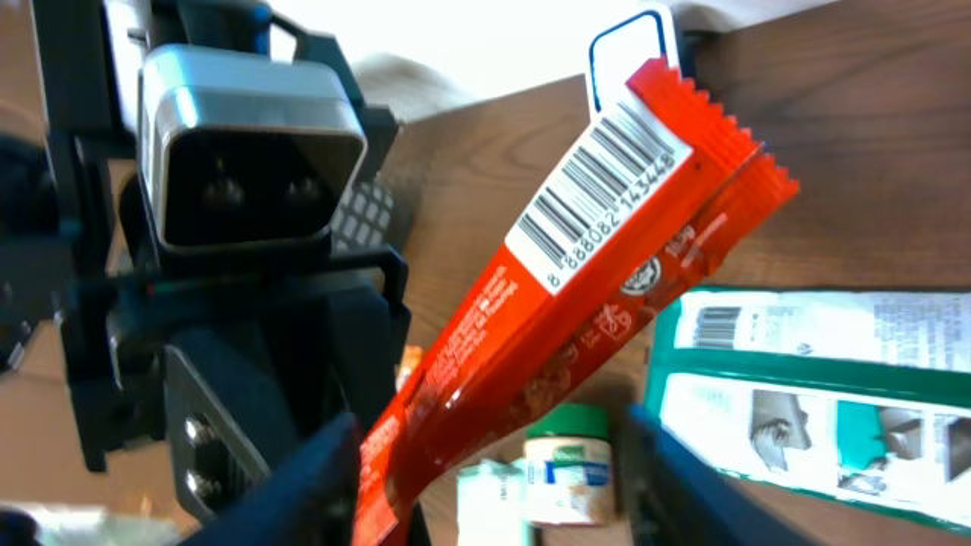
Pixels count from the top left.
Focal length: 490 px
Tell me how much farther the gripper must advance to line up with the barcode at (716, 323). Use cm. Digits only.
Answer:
24.8
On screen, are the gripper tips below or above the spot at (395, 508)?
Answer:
above
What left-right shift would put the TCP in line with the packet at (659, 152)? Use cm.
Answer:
2.7 to the right
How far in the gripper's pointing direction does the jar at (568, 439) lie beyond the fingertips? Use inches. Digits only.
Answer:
8.2
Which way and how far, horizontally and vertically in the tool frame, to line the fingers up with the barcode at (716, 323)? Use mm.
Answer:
175 to the right / 118 down
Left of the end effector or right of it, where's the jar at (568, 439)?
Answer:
right
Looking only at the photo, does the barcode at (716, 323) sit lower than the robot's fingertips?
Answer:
no
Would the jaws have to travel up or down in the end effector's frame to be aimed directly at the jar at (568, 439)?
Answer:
down
